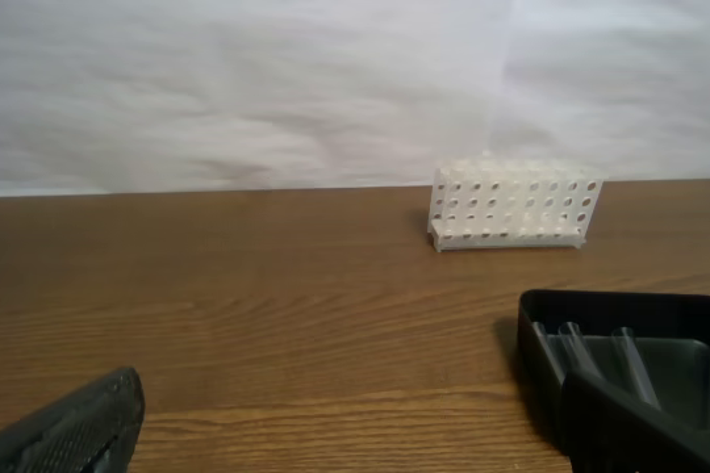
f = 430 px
Seen from the wrist camera, the tubes seen at (630, 364) is offset from the fingertips by 215 millimetres right.
Along the gripper's pointing direction, the tubes seen at (630, 364) lies ahead of the fingertips by 201 millimetres.
